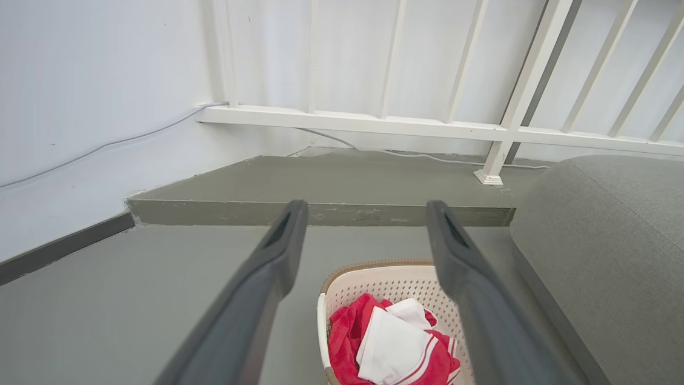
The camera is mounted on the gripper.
What distance is the point at (374, 16) from the camera at? Use cm. Leave out the unit. Answer: 86.7
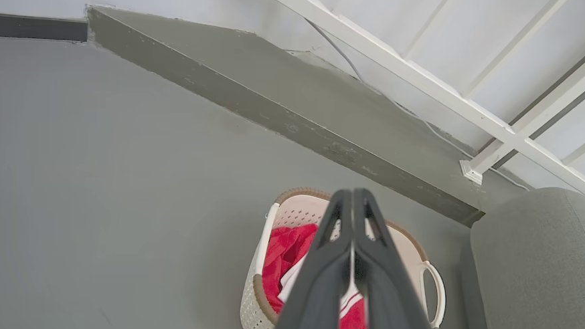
What distance is the point at (15, 120) from the camera at? Use cm. Leave out the unit. Answer: 54.9
